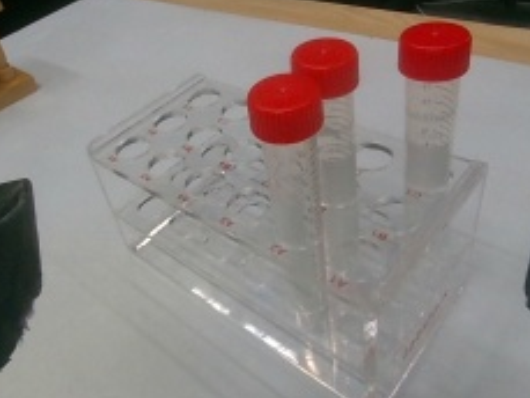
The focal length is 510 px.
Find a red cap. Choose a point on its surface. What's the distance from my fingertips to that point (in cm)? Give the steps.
Where the fingertips would meet: pixel (270, 200), depth: about 11.2 cm
Red cap: pixel (433, 42), depth: about 14.6 cm
Ahead = object depth - fingertip depth = 14.6 - 11.2 = 3.4 cm
Right of the fingertips: about 5.0 cm
Down from the fingertips: about -4.4 cm
Straight-line distance = sqrt(ahead^2 + right^2 + down^2) = sqrt(3.4^2 + 5.0^2 + (-4.4)^2) = 7.5 cm
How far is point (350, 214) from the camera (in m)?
0.179
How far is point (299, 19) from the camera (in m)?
0.531
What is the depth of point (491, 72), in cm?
35.7
